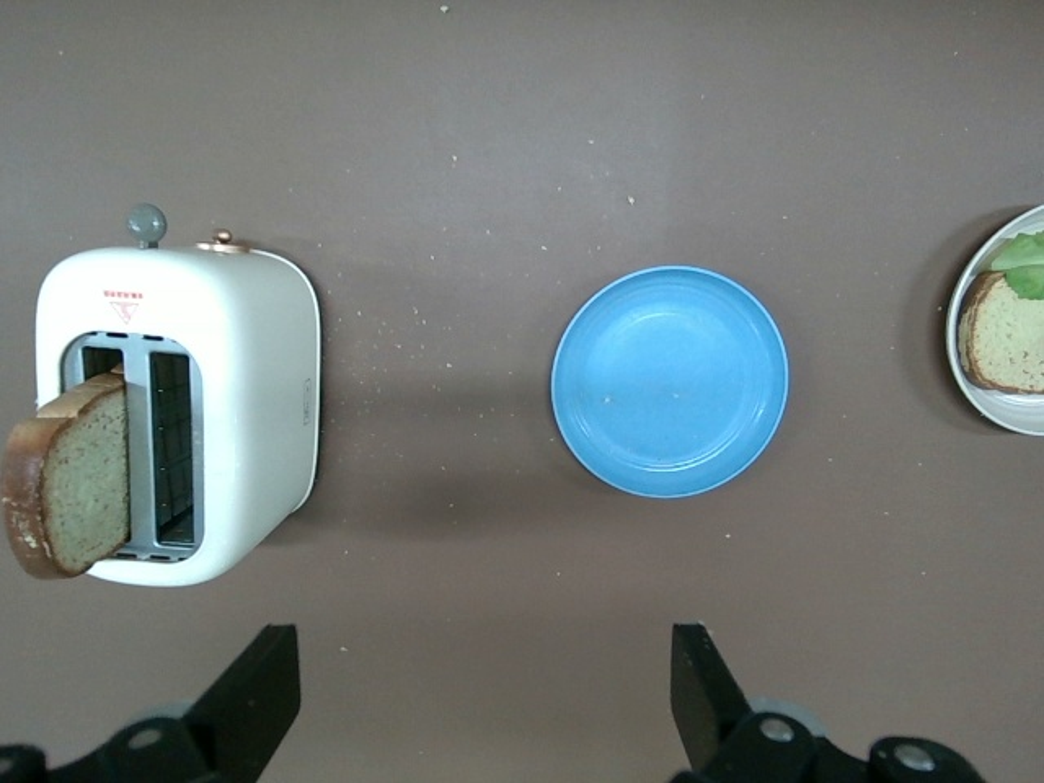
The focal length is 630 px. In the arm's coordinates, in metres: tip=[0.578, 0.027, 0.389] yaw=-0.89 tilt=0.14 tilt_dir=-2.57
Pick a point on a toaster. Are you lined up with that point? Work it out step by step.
Toaster: at (207, 325)
Where the gripper would land: (522, 366)
Gap right in the picture ≈ -0.186 m
Gap up in the picture ≈ 0.058 m
Picture right, in the arm's axes = (cos(yaw), sin(yaw)) = (cos(-0.89), sin(-0.89)) = (0.629, -0.777)
Picture up, in the arm's axes = (-sin(yaw), cos(yaw)) = (0.777, 0.629)
Move = gap right * picture right + gap up * picture up = -0.186 * (0.629, -0.777) + 0.058 * (0.777, 0.629) = (-0.072, 0.181) m
New position = tip + move = (0.578, 0.027) + (-0.072, 0.181) = (0.506, 0.208) m
Length of the move = sqrt((-0.072)^2 + 0.181^2) = 0.195 m
Lined up (within 0.02 m)? 0.195 >= 0.02, so no
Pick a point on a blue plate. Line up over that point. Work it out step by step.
Blue plate: at (669, 376)
Where the gripper would land: (522, 366)
Gap right in the picture ≈ 0.127 m
Gap up in the picture ≈ -0.009 m
Picture right, in the arm's axes = (cos(yaw), sin(yaw)) = (cos(-0.89), sin(-0.89)) = (0.629, -0.777)
Picture up, in the arm's axes = (-sin(yaw), cos(yaw)) = (0.777, 0.629)
Move = gap right * picture right + gap up * picture up = 0.127 * (0.629, -0.777) + (-0.009) * (0.777, 0.629) = (0.073, -0.104) m
New position = tip + move = (0.578, 0.027) + (0.073, -0.104) = (0.651, -0.077) m
Length of the move = sqrt(0.073^2 + (-0.104)^2) = 0.127 m
Lined up before moving (within 0.02 m)? 0.127 >= 0.02, so no
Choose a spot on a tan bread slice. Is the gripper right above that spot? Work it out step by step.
Tan bread slice: at (62, 485)
Where the gripper would land: (522, 366)
Gap right in the picture ≈ -0.248 m
Gap up in the picture ≈ -0.022 m
Picture right, in the arm's axes = (cos(yaw), sin(yaw)) = (cos(-0.89), sin(-0.89)) = (0.629, -0.777)
Picture up, in the arm's axes = (-sin(yaw), cos(yaw)) = (0.777, 0.629)
Move = gap right * picture right + gap up * picture up = -0.248 * (0.629, -0.777) + (-0.022) * (0.777, 0.629) = (-0.173, 0.179) m
New position = tip + move = (0.578, 0.027) + (-0.173, 0.179) = (0.405, 0.206) m
Length of the move = sqrt((-0.173)^2 + 0.179^2) = 0.249 m
Lined up (within 0.02 m)? 0.249 >= 0.02, so no
